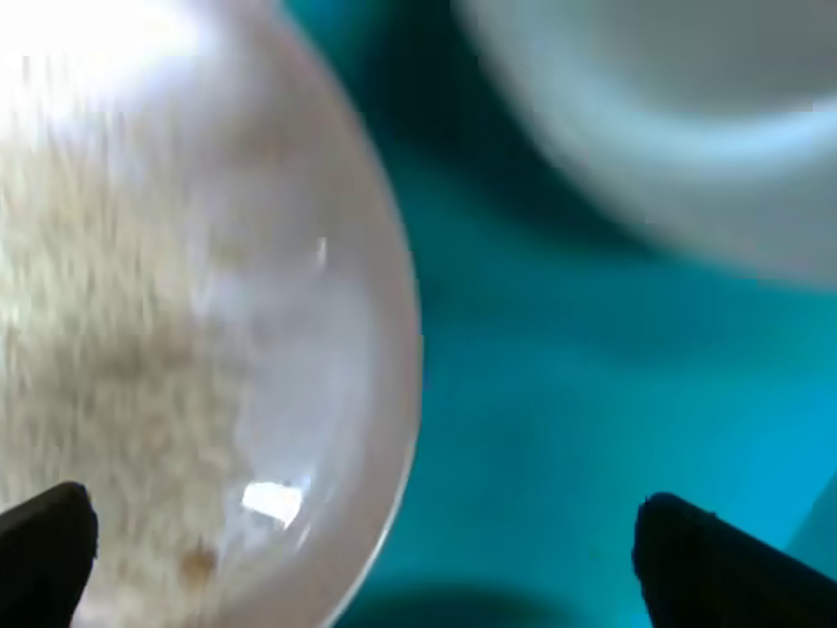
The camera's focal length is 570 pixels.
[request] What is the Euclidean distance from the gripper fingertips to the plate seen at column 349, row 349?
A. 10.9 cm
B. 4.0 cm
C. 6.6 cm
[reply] B
